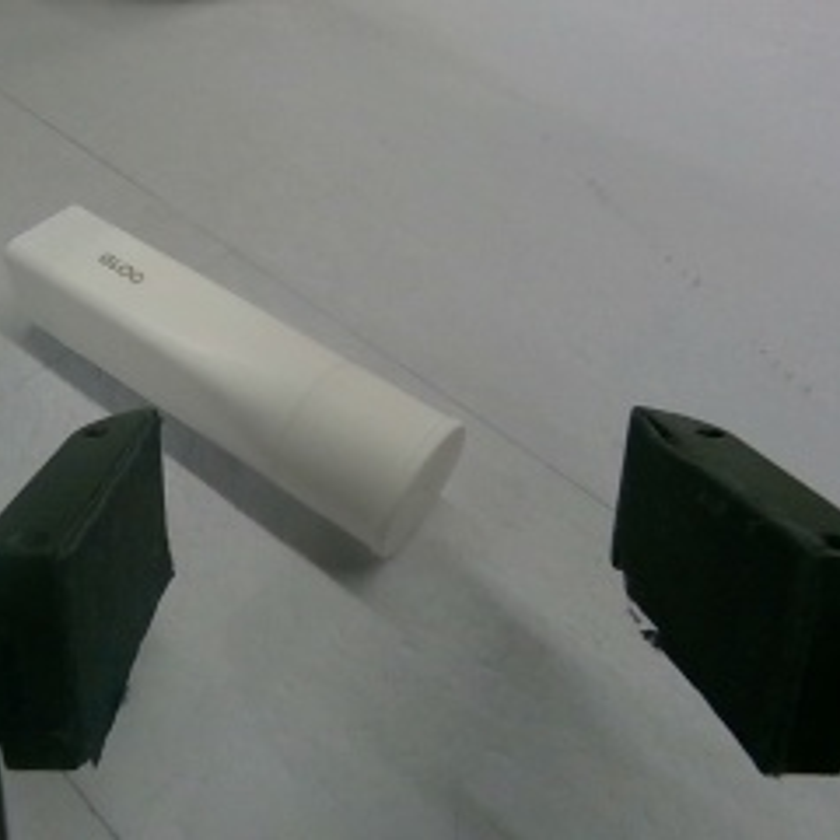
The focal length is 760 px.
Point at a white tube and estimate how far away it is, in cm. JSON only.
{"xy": [313, 421], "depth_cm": 11.9}
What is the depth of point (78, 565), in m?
0.067
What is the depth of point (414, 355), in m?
0.159
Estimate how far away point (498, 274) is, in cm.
17.7
